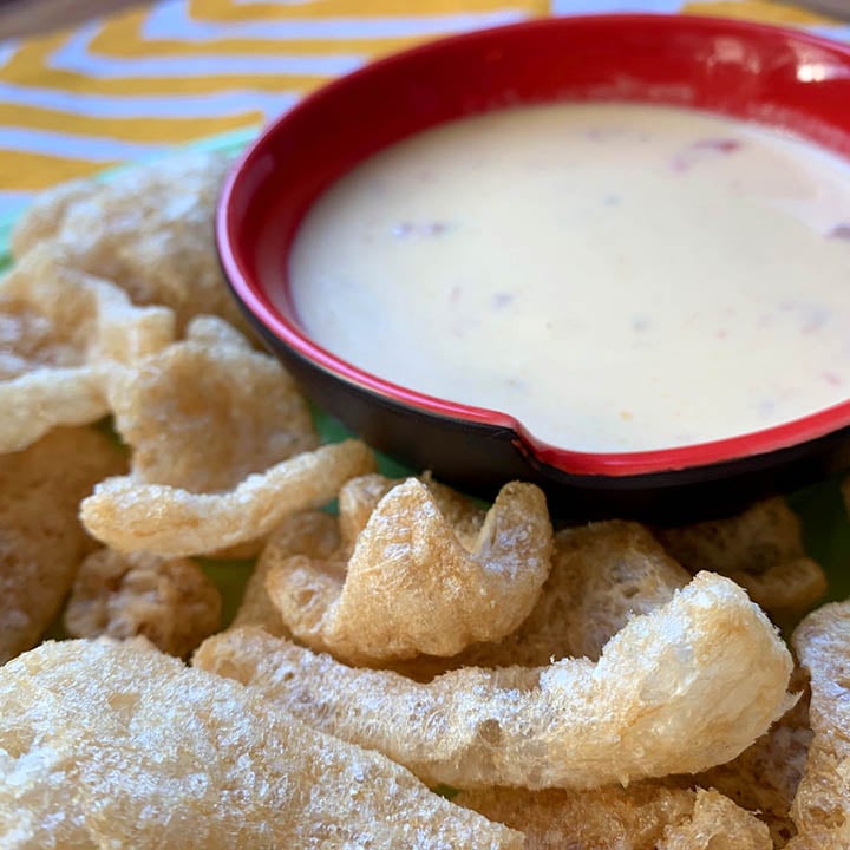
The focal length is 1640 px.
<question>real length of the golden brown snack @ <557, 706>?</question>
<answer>7.5 cm</answer>
